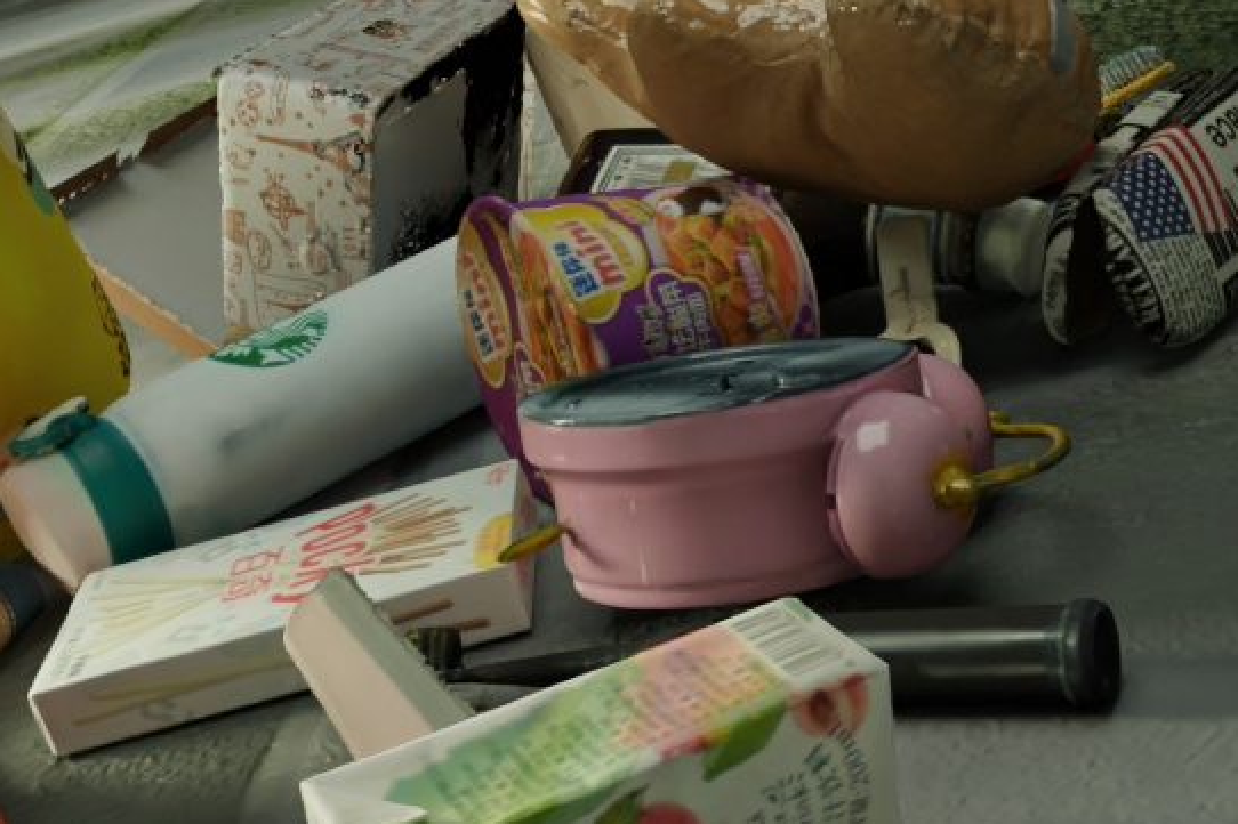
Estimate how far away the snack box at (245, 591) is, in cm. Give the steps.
Edges: (29, 700), (531, 565)
Real size ≈ 16.8 cm
Size in pixels = sqrt((531 - 29)^2 + (700 - 565)^2) = 520 px
Focal length ≈ 2100 px
Depth = focal length * real size / size in pixels = 2100 * 16.8 / 520 = 67.8 cm
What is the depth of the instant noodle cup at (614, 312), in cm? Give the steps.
Edges: (479, 392), (783, 209)
Real size ≈ 12.3 cm
Size in pixels = sqrt((783 - 479)^2 + (392 - 209)^2) = 355 px
Depth = focal length * real size / size in pixels = 2100 * 12.3 / 355 = 72.8 cm
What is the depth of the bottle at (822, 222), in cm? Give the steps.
Edges: (557, 188), (1043, 265)
Real size ≈ 19.2 cm
Size in pixels = sqrt((1043 - 557)^2 + (265 - 188)^2) = 492 px
Depth = focal length * real size / size in pixels = 2100 * 19.2 / 492 = 82.0 cm
